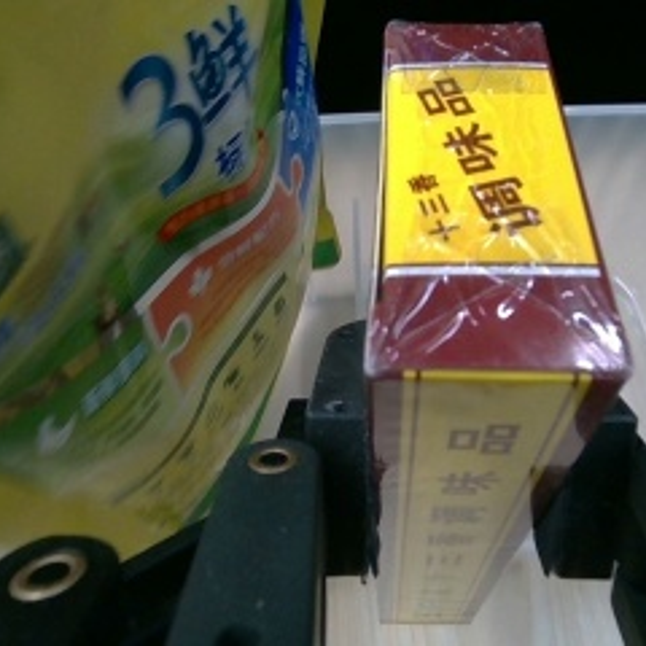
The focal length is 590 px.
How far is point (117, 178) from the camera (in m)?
0.094
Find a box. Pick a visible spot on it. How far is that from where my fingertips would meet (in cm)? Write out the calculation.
Where the fingertips would meet: pixel (433, 357), depth ~ 11.2 cm
Box: pixel (483, 310), depth ~ 5.4 cm
Forward = object depth - fingertip depth = 5.4 - 11.2 = -5.8 cm
Right of the fingertips ~ 0.0 cm
Down from the fingertips ~ -0.8 cm
Straight-line distance = sqrt(forward**2 + right**2 + down**2) = sqrt((-5.8)**2 + 0.0**2 + (-0.8)**2) = 5.9 cm
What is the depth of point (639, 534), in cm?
7.1
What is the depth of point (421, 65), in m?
0.076
